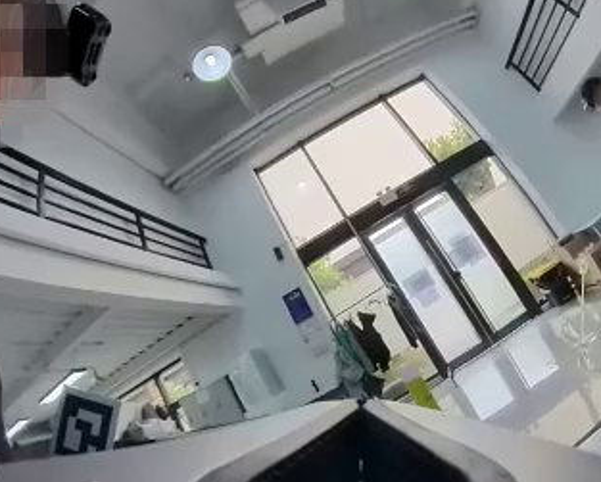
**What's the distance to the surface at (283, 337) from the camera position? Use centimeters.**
381.8 centimeters

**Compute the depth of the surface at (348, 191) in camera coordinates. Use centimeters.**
438.5 centimeters

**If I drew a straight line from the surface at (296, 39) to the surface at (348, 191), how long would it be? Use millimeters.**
2379 millimeters

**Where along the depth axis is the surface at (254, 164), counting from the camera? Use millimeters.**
4815 millimeters

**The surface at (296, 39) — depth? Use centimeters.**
381.7 centimeters

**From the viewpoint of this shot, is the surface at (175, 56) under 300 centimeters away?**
no

